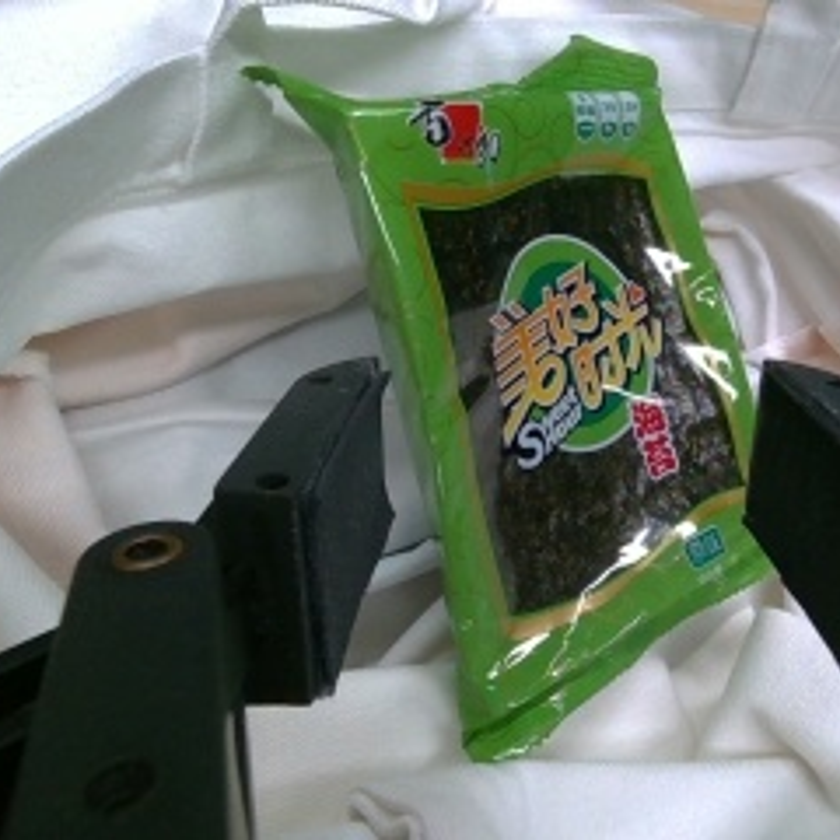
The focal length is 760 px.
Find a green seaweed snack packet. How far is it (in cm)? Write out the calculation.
Pixel: (551, 302)
Edges: (459, 94), (640, 657)
Apparent span = sqrt((640 - 459)^2 + (657 - 94)^2) = 591 px
Real span ≈ 12.8 cm
Depth = focal length * real span / apparent span = 760 * 12.8 / 591 = 16.5 cm
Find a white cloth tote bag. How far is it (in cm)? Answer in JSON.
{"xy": [71, 271], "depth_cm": 14.1}
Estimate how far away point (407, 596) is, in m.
0.181
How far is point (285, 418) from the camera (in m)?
0.089
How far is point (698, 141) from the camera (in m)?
0.239
